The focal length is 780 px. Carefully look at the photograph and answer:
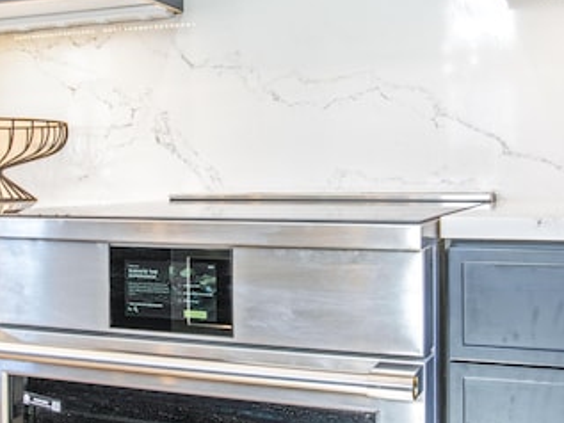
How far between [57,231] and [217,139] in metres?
0.68

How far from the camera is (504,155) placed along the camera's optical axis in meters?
1.68

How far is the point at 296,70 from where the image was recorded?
1.85 metres

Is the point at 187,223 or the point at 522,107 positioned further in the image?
the point at 522,107

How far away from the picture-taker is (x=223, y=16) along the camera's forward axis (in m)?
1.91

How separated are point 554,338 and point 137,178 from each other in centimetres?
120

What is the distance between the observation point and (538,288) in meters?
1.12

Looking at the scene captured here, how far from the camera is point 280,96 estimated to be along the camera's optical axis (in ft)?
6.10

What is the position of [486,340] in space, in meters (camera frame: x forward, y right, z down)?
(1.15, 0.30, 0.19)

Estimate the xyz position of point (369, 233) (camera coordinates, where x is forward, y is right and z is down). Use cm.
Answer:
(111, 12, 3)

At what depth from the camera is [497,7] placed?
1685 mm

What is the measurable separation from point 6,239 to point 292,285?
0.54 metres

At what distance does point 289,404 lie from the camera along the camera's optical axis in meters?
1.16

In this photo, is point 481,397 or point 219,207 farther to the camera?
point 219,207

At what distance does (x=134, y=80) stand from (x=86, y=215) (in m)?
0.76

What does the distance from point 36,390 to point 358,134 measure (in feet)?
2.93

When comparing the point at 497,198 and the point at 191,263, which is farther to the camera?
the point at 497,198

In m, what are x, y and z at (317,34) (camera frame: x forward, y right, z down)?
(1.83, 0.08, -0.41)

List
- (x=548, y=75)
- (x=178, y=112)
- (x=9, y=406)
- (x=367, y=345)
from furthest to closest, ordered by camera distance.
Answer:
1. (x=178, y=112)
2. (x=548, y=75)
3. (x=9, y=406)
4. (x=367, y=345)

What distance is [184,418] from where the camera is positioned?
1238 mm

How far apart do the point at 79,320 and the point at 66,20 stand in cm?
96

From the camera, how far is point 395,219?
1159mm

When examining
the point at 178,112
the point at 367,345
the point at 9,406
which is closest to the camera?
the point at 367,345
